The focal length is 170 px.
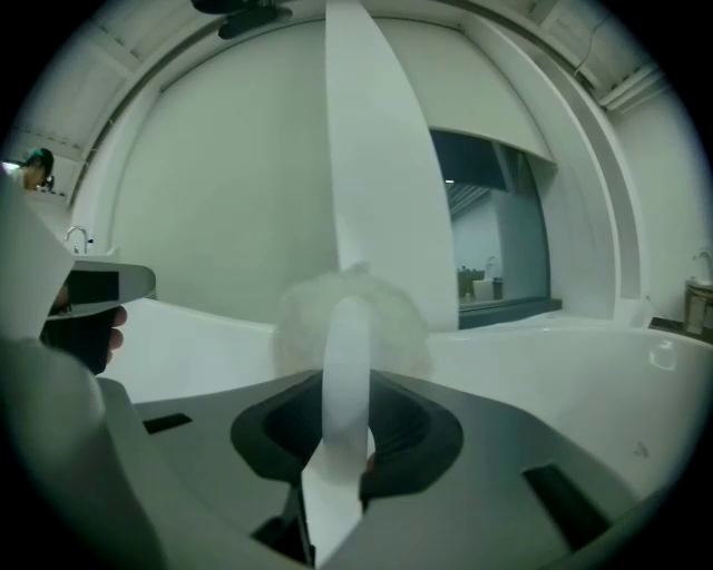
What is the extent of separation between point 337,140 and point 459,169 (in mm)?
837

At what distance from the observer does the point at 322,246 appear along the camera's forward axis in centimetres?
46.5

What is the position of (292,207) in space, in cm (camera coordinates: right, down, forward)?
(-19.0, -24.0, 45.5)

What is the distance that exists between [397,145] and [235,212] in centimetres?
50.5

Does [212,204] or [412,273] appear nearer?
[412,273]

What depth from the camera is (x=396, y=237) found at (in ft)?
0.951

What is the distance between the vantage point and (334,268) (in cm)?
46.8

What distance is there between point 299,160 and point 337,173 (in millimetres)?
283

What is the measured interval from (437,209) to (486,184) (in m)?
0.888

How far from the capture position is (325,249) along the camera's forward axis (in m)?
0.466

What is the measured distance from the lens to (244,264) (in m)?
0.462

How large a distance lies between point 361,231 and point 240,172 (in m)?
0.522

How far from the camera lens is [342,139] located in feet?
0.914

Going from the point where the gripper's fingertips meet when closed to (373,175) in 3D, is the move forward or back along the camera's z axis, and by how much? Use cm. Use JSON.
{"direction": "forward", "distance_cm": 17.7}

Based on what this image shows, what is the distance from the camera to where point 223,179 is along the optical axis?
437mm

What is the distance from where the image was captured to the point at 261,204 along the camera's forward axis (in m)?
0.450

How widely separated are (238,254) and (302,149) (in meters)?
0.393

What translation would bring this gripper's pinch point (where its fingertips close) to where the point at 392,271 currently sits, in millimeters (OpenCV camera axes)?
(71, -84, 186)

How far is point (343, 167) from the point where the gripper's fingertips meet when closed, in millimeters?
336

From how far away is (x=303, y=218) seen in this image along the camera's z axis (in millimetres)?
458

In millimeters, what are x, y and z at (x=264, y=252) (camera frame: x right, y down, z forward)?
(-275, -108, 462)

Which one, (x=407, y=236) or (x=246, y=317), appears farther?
(x=246, y=317)

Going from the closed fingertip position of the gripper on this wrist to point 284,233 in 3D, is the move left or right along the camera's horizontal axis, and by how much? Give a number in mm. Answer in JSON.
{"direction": "left", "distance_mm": 204}

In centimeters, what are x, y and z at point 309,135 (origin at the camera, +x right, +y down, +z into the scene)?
(-15.7, -51.1, 43.6)

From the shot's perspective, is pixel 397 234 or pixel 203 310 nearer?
pixel 397 234
